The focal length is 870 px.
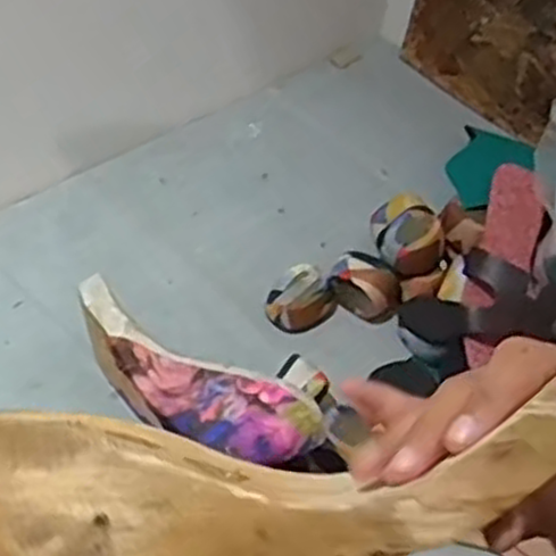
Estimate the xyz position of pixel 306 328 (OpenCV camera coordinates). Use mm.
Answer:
(26, 46, 796)

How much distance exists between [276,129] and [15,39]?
1.120 ft

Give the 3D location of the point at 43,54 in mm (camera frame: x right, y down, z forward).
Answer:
(-210, -201, 776)

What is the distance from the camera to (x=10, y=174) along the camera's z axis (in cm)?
85.4

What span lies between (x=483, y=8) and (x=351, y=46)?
175 mm

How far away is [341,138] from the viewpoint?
39.32 inches

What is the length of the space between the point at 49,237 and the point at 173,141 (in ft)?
0.609

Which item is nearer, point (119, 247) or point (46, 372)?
point (46, 372)

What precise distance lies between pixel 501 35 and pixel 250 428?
1.892ft

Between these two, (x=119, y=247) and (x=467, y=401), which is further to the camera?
(x=119, y=247)

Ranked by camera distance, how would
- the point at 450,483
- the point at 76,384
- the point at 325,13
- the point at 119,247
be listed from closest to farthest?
the point at 450,483, the point at 76,384, the point at 119,247, the point at 325,13

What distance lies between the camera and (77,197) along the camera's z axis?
89.5cm

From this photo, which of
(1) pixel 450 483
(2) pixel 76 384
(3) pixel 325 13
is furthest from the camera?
(3) pixel 325 13

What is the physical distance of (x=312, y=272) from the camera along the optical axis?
0.800m

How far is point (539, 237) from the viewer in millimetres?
797

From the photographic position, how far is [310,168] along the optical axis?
0.957m

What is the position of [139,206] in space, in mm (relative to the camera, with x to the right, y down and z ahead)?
(-144, -74, 895)

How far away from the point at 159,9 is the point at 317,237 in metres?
0.274

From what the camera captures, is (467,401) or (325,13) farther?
(325,13)

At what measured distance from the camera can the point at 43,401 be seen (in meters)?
0.724

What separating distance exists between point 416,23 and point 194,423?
2.060 feet

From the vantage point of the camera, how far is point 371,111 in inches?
40.52

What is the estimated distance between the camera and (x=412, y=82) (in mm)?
1077
